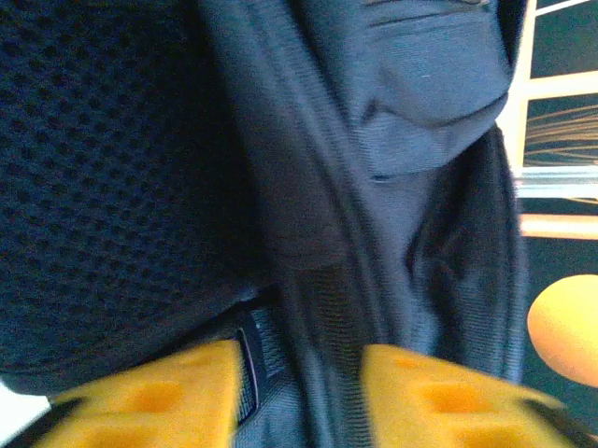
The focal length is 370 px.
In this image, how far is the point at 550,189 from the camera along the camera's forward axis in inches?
26.39

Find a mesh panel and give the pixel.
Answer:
[103,159]

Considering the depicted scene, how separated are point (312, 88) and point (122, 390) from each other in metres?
0.067

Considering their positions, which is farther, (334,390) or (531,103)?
(531,103)

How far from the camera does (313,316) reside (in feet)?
0.300

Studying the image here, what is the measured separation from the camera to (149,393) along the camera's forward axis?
0.071 metres

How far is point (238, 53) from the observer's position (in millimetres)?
69

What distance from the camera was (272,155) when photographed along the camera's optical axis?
7.8cm

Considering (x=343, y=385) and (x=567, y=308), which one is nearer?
(x=343, y=385)

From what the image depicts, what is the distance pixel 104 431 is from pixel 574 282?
75.9cm

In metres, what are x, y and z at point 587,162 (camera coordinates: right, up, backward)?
(0.493, 0.108, -0.622)

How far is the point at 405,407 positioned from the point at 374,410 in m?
0.021

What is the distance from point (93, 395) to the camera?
65 mm

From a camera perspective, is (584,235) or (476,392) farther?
(584,235)

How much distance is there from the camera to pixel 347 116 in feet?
0.259

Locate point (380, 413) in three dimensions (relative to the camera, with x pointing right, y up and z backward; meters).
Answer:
(0.018, -0.040, -0.079)

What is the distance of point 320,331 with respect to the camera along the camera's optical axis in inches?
3.64

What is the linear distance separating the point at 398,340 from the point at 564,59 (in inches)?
19.69
